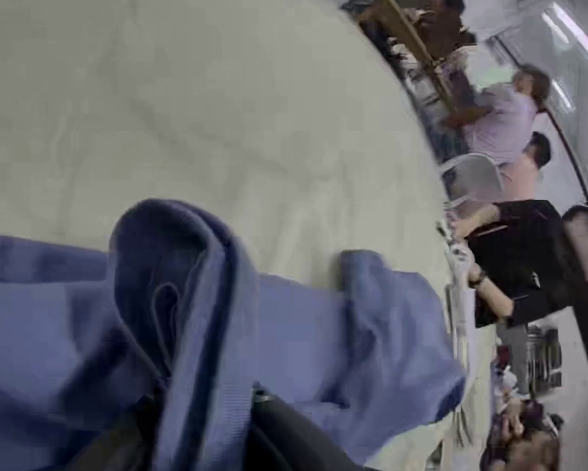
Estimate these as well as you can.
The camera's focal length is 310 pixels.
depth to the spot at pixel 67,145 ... 11 centimeters.
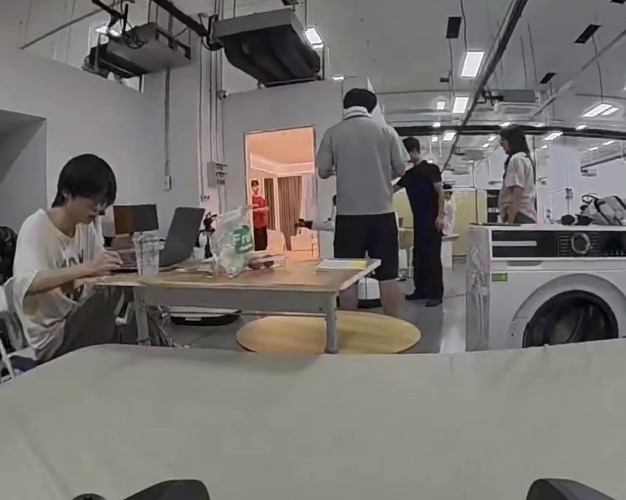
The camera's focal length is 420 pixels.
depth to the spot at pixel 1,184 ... 420 centimeters.
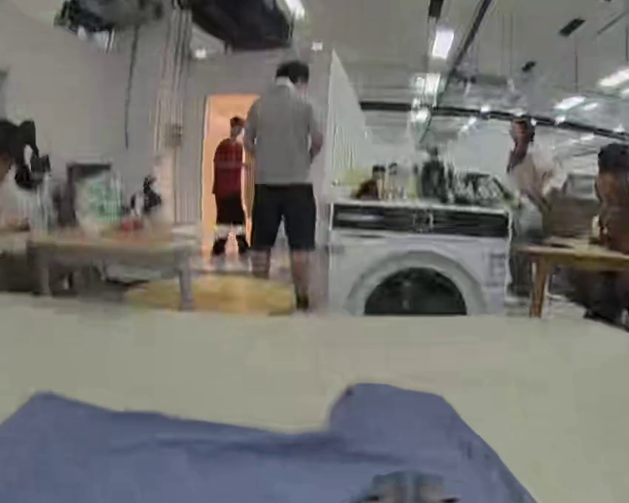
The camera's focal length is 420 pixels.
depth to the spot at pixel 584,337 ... 82 centimeters.
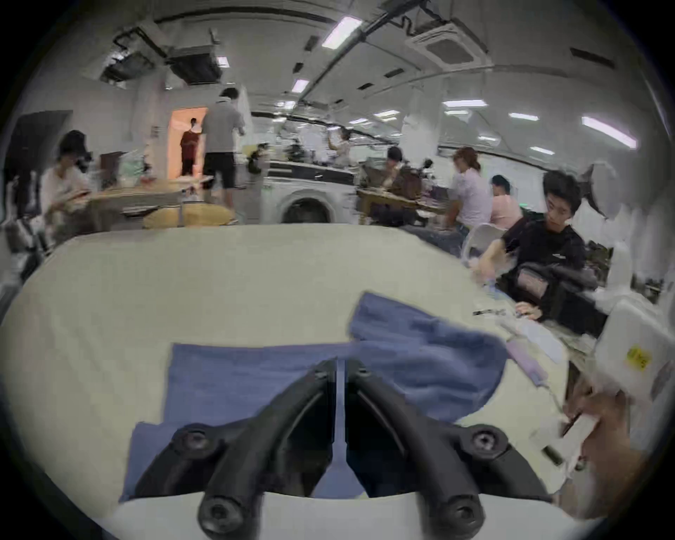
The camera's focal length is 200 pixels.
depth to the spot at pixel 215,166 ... 181 centimeters.
